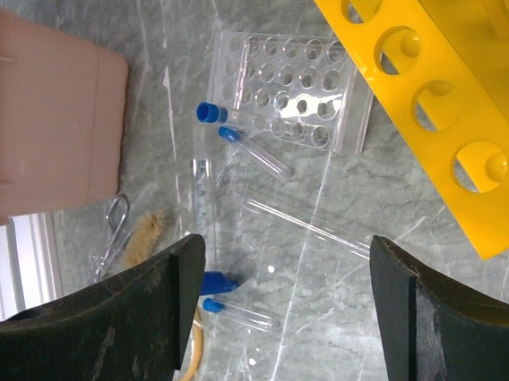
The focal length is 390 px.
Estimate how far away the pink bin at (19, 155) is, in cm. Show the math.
Actual size ≈ 17.4 cm
Opposite edges: (21, 18), (21, 214)
Size in the image = 214 − 18 = 196 px
Depth = focal length × actual size / size in the image = 390 × 17.4 / 196 = 34.6 cm
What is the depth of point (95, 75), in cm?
39.4
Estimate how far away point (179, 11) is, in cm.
38.9
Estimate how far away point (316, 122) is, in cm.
30.5
